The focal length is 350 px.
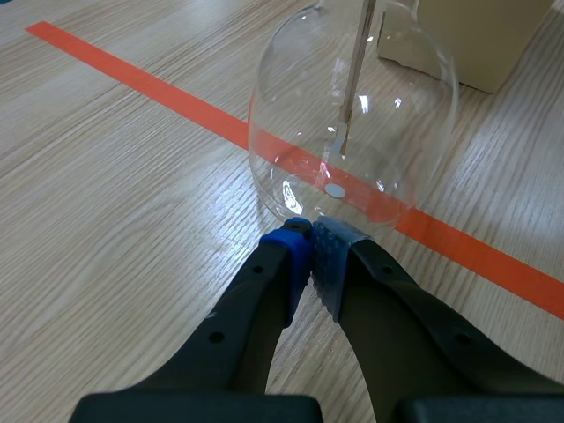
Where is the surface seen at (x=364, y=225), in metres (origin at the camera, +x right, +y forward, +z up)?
(0.042, 0.183, -0.003)

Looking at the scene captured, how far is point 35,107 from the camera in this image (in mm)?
240

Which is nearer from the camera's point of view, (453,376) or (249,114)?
(453,376)

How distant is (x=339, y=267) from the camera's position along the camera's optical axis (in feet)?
0.404

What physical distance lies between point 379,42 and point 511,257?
0.649 ft

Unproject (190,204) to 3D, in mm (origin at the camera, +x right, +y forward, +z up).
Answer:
(-53, 195, 8)

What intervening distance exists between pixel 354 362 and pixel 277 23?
0.283 m

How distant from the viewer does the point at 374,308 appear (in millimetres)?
104

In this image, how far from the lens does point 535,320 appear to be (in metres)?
0.162

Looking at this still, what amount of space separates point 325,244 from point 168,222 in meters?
0.096

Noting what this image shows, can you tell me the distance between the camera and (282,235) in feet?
0.423

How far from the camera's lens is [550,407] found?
49 millimetres

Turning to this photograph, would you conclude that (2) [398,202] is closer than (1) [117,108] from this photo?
Yes

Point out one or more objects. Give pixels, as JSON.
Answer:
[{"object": "flask", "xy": [352, 115]}]

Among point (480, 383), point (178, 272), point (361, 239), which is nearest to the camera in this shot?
point (480, 383)

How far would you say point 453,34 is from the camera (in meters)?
0.245

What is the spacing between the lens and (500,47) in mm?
235

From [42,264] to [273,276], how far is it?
0.138m
